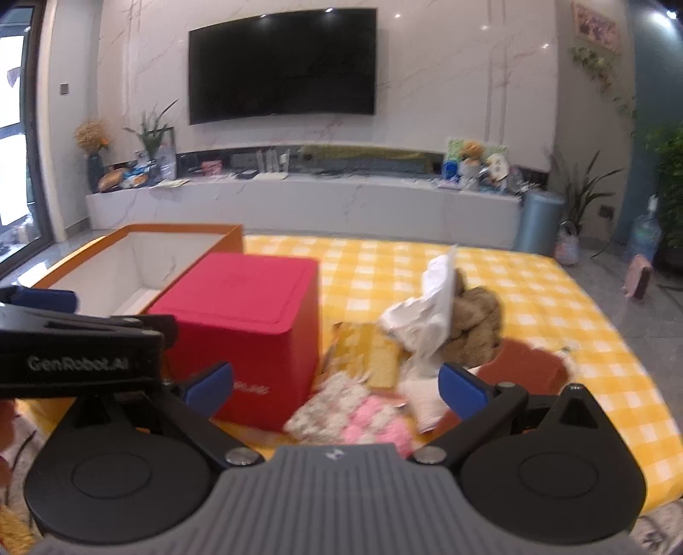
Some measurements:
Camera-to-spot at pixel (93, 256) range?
33.7 centimetres
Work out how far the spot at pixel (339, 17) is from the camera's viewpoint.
127.2 centimetres
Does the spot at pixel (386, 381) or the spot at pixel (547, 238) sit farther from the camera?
the spot at pixel (547, 238)
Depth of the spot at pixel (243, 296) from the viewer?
23.0 centimetres
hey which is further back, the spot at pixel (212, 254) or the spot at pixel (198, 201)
the spot at pixel (198, 201)
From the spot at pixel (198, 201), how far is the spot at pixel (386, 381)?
185.3 centimetres
